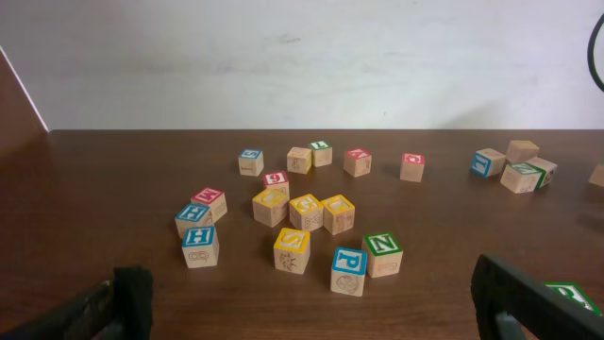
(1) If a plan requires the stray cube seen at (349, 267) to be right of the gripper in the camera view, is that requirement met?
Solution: Yes
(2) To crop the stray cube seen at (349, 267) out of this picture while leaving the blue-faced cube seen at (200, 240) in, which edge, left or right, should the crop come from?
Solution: Right
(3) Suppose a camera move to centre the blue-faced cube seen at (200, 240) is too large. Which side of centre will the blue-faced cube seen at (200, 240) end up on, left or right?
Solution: Right
